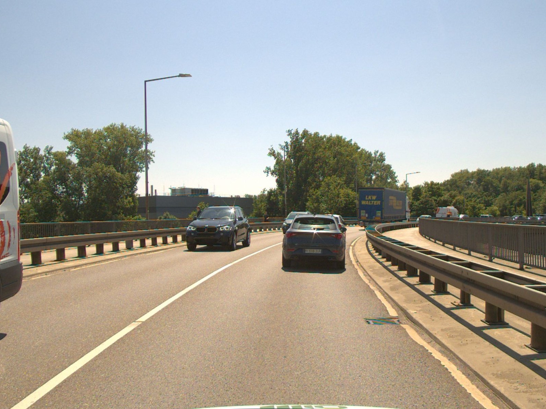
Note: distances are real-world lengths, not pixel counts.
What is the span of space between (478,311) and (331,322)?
2.07 metres

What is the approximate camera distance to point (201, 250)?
2296 cm

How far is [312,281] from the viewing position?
40.9 feet

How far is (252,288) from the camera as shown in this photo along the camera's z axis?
11.0 meters

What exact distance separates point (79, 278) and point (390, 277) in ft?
23.0

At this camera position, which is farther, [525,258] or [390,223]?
[390,223]

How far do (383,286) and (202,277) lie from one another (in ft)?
13.7

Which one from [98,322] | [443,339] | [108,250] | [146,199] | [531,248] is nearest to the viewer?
[443,339]

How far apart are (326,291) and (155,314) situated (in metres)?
3.96

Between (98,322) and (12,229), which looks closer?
(12,229)

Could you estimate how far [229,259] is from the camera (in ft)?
59.9

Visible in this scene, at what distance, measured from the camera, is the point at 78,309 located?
329 inches

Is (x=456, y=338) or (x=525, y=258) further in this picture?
(x=525, y=258)

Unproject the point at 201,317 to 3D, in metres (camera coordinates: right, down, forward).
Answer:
(-1.02, 1.53, 7.85)

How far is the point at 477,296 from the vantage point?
21.9ft

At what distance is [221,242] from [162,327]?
1490cm

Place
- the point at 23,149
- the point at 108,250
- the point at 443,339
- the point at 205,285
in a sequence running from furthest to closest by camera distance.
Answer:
1. the point at 108,250
2. the point at 205,285
3. the point at 23,149
4. the point at 443,339

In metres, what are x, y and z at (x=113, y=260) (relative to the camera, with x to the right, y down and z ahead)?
(-4.88, 1.63, 16.88)

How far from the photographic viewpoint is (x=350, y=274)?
13.9 m

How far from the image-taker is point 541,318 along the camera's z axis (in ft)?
16.3

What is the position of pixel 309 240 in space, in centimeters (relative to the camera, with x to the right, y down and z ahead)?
(93, 86, 1405)

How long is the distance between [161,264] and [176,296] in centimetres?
621

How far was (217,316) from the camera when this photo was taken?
7934 millimetres
